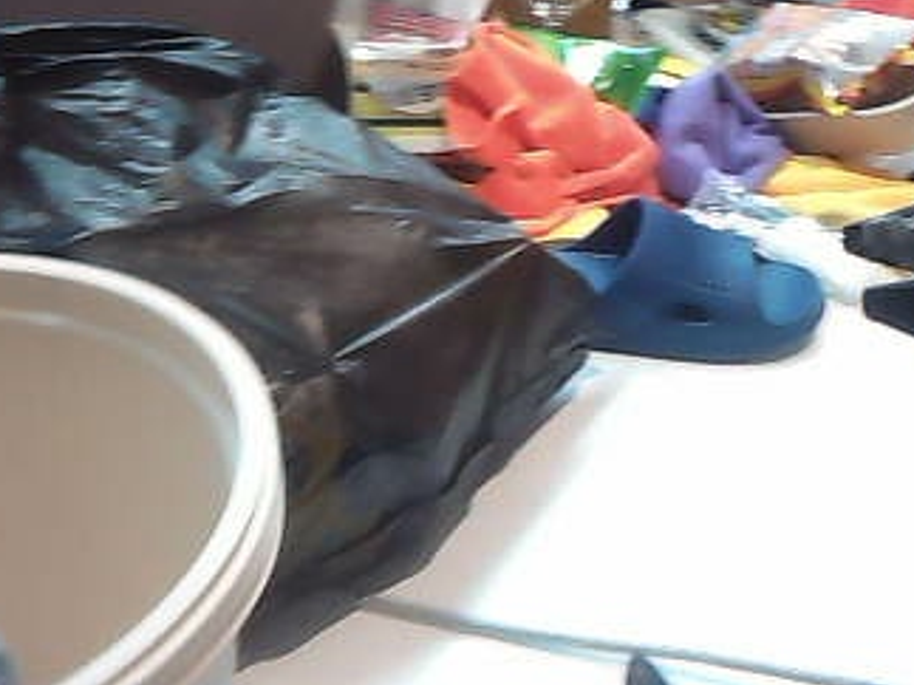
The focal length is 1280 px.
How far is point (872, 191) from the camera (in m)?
1.04
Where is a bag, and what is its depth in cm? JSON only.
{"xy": [408, 329], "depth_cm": 67.3}
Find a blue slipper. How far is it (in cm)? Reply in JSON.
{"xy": [686, 290], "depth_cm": 87.7}
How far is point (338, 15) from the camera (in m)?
1.08
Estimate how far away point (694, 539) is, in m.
0.72
